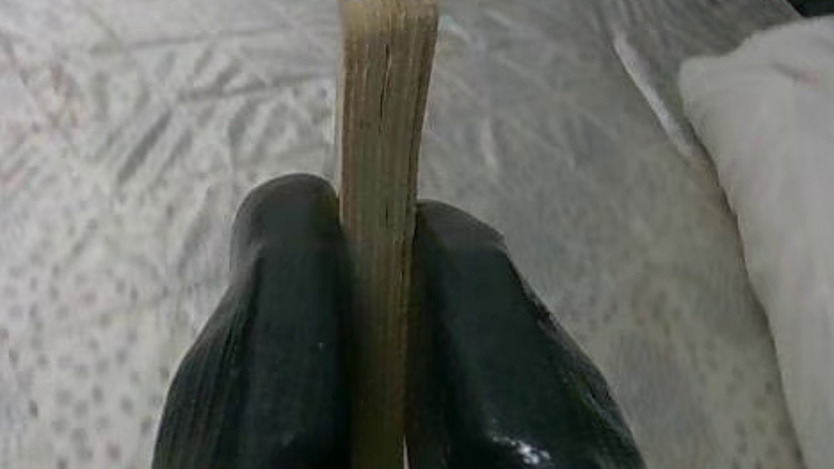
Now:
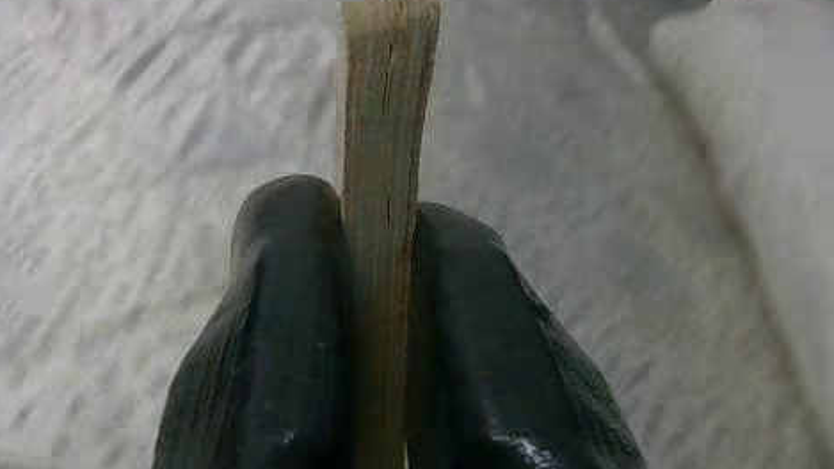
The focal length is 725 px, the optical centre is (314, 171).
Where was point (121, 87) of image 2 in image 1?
[121, 183]
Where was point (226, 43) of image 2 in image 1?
[231, 115]
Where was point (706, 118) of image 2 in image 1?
[733, 188]
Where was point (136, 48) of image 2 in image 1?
[138, 129]
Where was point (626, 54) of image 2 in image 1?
[652, 93]
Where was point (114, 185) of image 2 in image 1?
[111, 311]
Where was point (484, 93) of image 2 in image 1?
[499, 158]
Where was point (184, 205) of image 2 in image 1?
[182, 332]
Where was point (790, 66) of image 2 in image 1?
[823, 153]
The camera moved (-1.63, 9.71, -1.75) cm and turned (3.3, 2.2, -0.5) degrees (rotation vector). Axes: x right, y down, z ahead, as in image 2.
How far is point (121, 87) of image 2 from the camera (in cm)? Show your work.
Same point in image 1: (121, 183)
Lens distortion: small
Without the rotation = (121, 183) rotated by (-3.3, -2.2, 0.5) degrees = (90, 223)
Disparity in y = 223 − 87 = 136 px
Pixels from centre = 223 − 171 = 52 px
Depth = (focal length × move down − pixels from centre × move ahead) ÷ disparity = (725 × 9.71 − 52 × (-1.75)) ÷ 136 = (7039.75 − (-91)) ÷ 136 = 7130.75 ÷ 136 = 52.4 cm
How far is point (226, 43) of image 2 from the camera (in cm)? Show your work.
Same point in image 1: (231, 115)
Lens distortion: small
Without the rotation = (231, 115) rotated by (-3.3, -2.2, 0.5) degrees = (203, 156)
Disparity in y = 156 − 43 = 113 px
Pixels from centre = 156 − 171 = -15 px
Depth = (focal length × move down − pixels from centre × move ahead) ÷ disparity = (725 × 9.71 − (-15) × (-1.75)) ÷ 113 = (7039.75 − 26.25) ÷ 113 = 7013.5 ÷ 113 = 62.1 cm
